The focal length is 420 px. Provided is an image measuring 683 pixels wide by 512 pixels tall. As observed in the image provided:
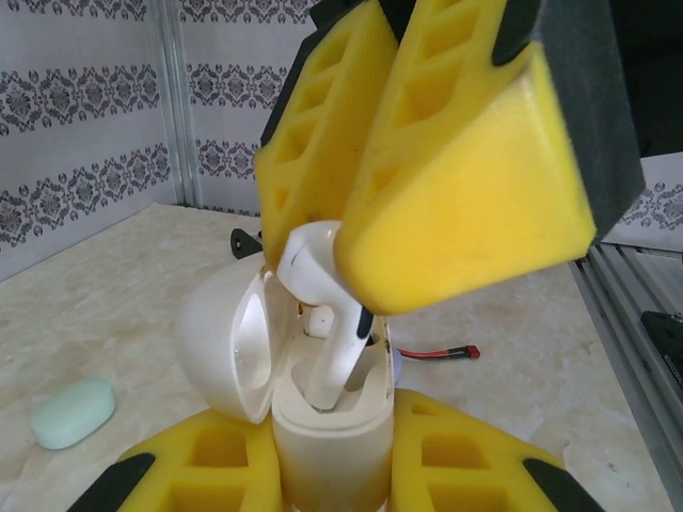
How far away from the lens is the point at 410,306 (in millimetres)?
65

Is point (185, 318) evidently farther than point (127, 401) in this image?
No

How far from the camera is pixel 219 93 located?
74.9 centimetres

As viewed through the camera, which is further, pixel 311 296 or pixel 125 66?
pixel 125 66

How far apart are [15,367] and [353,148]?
0.448m

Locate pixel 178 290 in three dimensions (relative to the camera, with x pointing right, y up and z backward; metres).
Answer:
(-0.191, -0.038, -0.515)

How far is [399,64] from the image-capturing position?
7.1 centimetres

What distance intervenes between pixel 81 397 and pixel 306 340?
32.3 cm

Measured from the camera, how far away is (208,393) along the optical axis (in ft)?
0.211

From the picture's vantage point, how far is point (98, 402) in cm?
32.7

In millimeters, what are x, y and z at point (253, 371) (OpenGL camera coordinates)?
(-13, -18, -66)

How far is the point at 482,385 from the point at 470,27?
37.0 centimetres

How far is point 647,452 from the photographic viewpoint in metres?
0.321

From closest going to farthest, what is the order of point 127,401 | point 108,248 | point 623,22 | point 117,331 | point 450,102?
point 450,102 < point 623,22 < point 127,401 < point 117,331 < point 108,248

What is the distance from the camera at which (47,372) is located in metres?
0.383

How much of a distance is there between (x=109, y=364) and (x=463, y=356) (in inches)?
13.44

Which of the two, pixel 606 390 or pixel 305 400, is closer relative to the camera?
pixel 305 400

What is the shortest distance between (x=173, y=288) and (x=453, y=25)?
506 millimetres

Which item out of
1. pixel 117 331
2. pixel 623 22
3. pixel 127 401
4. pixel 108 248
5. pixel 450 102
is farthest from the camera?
pixel 108 248

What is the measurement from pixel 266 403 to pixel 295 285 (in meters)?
0.020

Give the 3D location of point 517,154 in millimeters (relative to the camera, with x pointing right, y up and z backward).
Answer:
(24, 14, -55)

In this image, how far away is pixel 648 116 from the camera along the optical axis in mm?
93

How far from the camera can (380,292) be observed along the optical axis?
62mm
